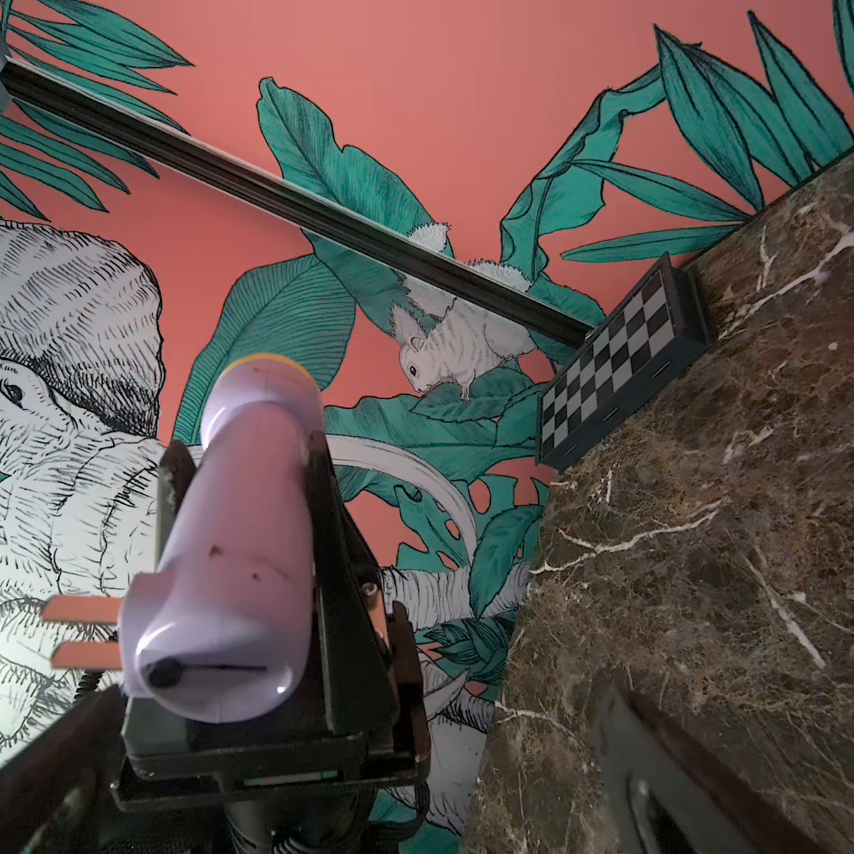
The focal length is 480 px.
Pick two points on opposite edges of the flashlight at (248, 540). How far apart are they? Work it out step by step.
Physical size ≈ 11.4 cm
Edges: (185, 717), (308, 375)
Apparent size = √((308 − 185)² + (717 − 375)²) = 363 px
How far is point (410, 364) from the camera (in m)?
0.729
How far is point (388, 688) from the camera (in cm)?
14.4
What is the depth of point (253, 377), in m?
0.175
